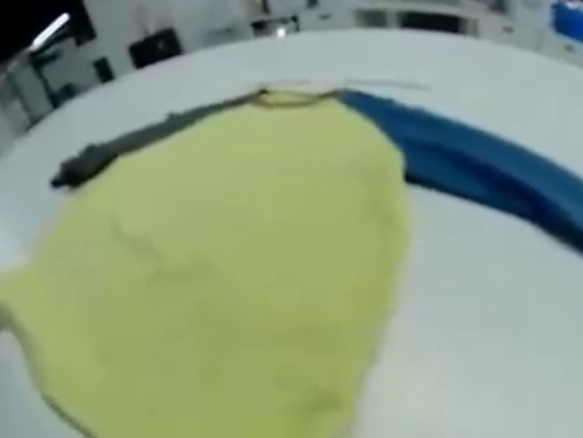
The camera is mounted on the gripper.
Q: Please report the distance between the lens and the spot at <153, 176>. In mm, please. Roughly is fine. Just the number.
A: 339
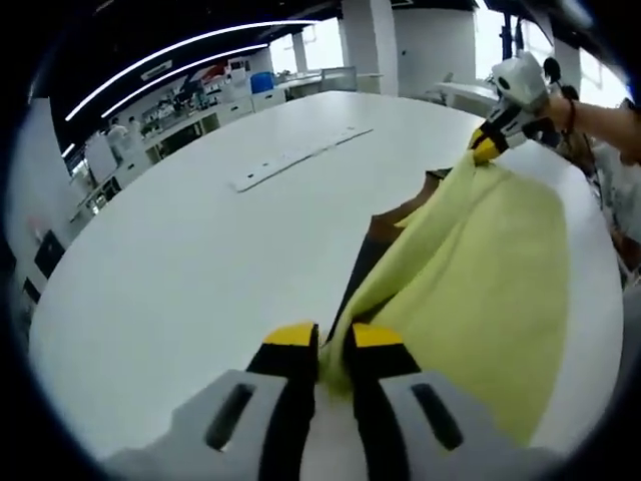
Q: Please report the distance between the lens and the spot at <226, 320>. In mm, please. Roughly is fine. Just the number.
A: 144
